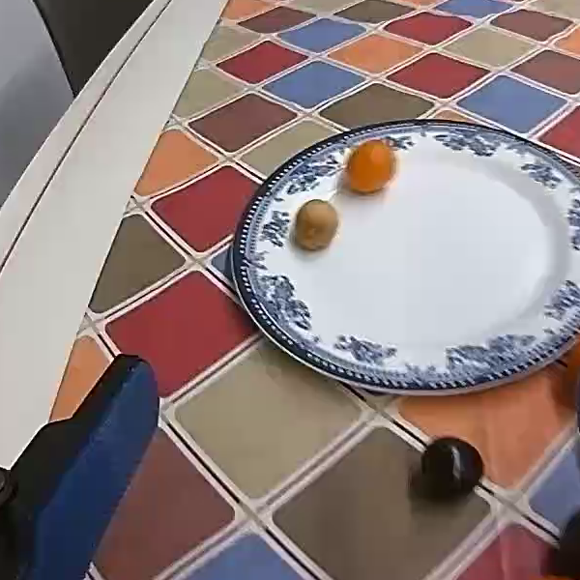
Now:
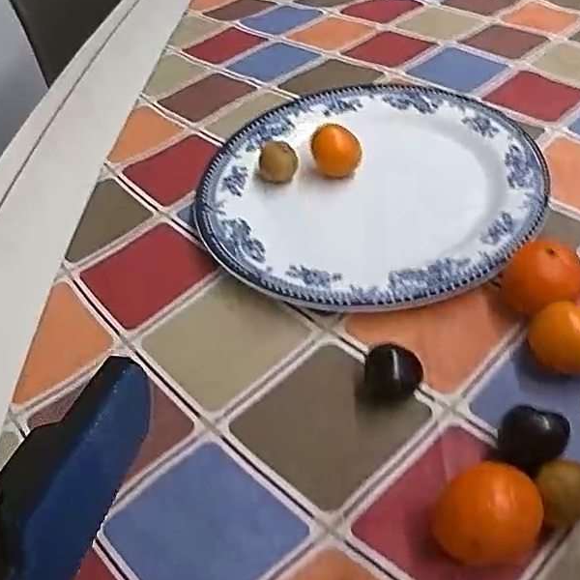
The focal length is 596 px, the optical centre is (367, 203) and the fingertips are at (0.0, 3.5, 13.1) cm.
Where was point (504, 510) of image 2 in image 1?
out of view
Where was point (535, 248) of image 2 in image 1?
out of view
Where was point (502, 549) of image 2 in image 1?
out of view
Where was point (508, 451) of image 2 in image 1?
[571, 554]
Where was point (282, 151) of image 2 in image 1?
[329, 209]
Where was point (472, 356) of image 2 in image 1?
[533, 445]
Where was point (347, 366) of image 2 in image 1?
[401, 453]
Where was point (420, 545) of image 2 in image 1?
out of view
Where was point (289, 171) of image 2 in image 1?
[334, 228]
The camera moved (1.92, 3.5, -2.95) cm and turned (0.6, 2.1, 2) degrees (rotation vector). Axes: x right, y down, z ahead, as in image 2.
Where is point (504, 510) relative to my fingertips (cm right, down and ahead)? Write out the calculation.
In image 1: out of view, so can't triangulate
Estimated depth ≈ 18.1 cm
Right of the camera ≈ 4.7 cm
Down from the camera ≈ 10.5 cm
From the fingertips = (right, down, depth) - fingertips = (4.7, 10.5, 18.1) - (0.0, 3.5, 13.1) = (4.7, 7.0, 5.0) cm
Between the fingers? no
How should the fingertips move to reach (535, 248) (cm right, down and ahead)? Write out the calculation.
In image 1: out of view, so can't triangulate
Estimated depth ≈ 27.8 cm
Right of the camera ≈ 8.1 cm
Down from the camera ≈ 2.2 cm
From the fingertips = (right, down, depth) - fingertips = (8.1, 2.2, 27.8) - (0.0, 3.5, 13.1) = (8.1, -1.3, 14.7) cm
Between the fingers? no
